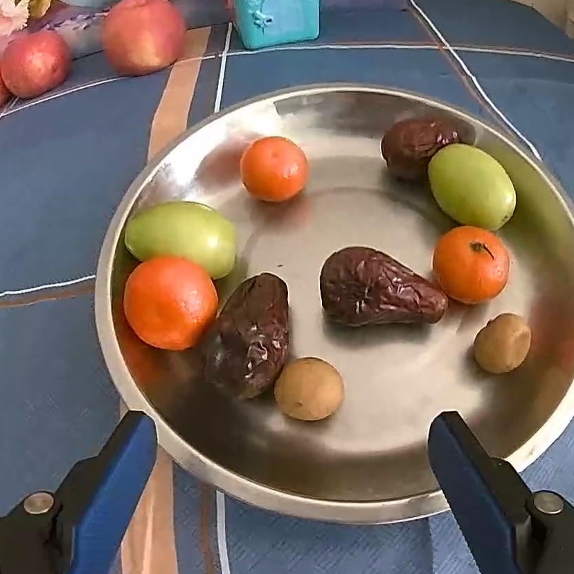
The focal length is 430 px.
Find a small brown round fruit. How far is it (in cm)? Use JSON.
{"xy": [309, 388], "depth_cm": 15.6}
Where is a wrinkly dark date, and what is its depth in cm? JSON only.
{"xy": [250, 335], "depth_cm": 15.5}
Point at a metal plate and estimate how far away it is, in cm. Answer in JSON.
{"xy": [562, 217], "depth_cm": 17.6}
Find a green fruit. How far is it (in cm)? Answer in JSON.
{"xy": [183, 238], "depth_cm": 18.0}
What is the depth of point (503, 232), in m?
0.203
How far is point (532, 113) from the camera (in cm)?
25.9
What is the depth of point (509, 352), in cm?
15.8
